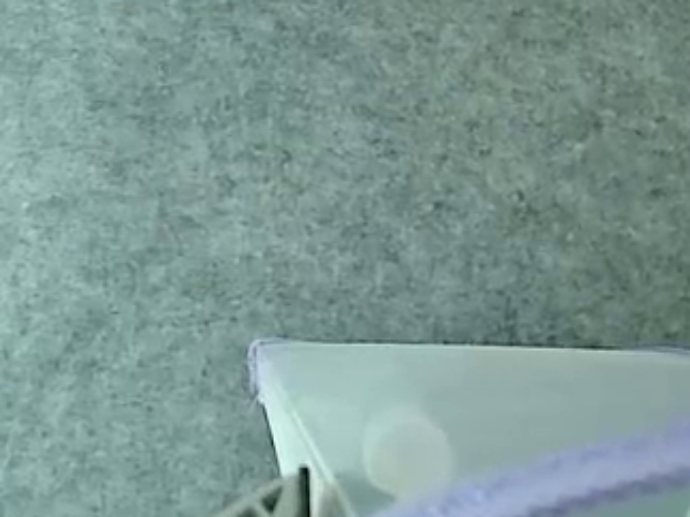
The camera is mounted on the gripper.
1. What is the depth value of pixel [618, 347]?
0.316 m
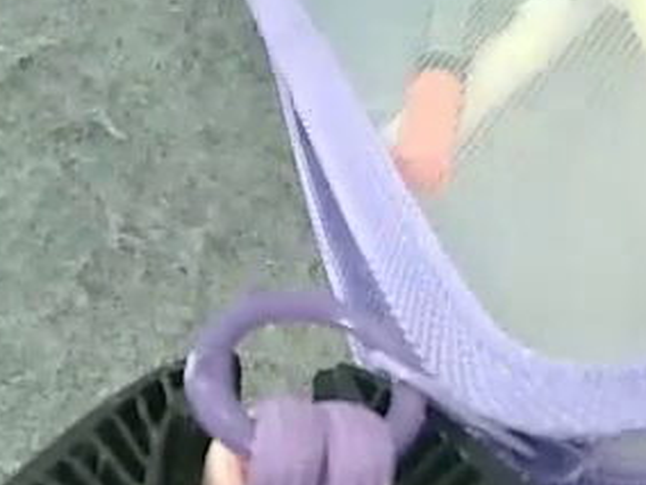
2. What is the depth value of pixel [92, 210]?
0.271 m
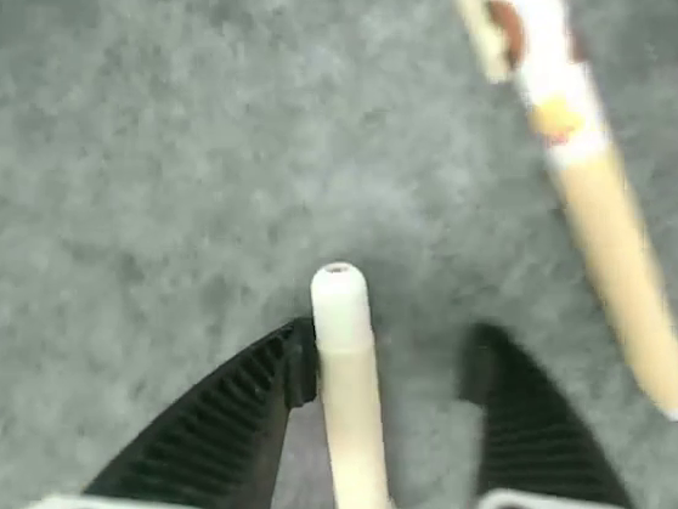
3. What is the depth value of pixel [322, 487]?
0.134 m
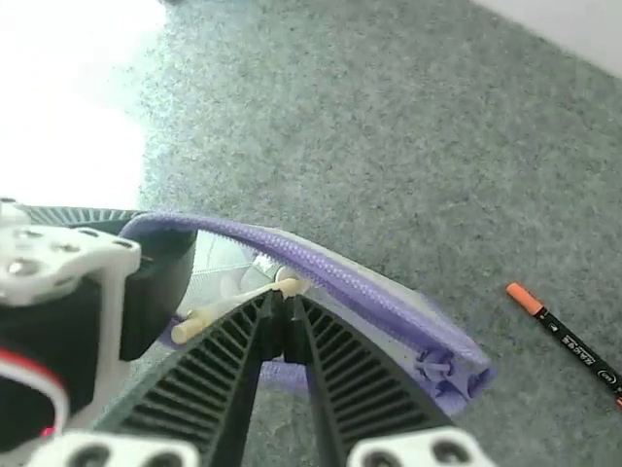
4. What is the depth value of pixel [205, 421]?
0.082 m
